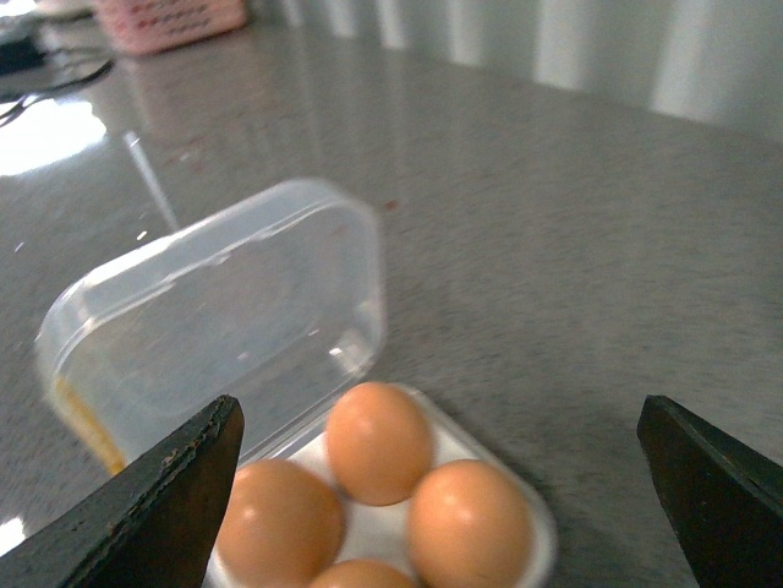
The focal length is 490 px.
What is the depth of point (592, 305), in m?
0.264
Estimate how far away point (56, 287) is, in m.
0.340
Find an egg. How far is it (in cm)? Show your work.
Position in the image: (377, 439)
Edge pixels: (336, 478), (421, 410)
Apparent size = √((421 − 336)² + (478 − 410)²) = 109 px
Physical size ≈ 4.1 cm
Depth = focal length × physical size / apparent size = 490 × 4.1 / 109 = 18.4 cm
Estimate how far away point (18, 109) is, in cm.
66.8
